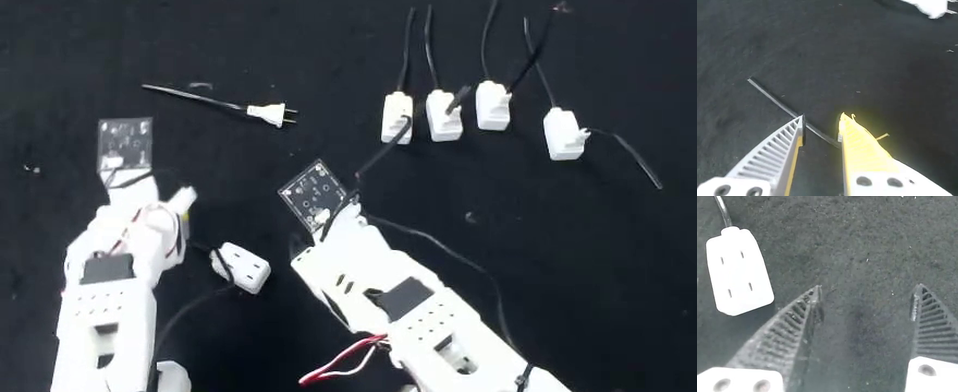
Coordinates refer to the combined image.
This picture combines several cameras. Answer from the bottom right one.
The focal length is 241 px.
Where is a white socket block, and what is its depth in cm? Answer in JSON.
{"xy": [739, 271], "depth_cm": 14.1}
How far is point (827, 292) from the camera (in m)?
0.16
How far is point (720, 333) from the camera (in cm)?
15.1
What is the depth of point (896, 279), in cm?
16.8
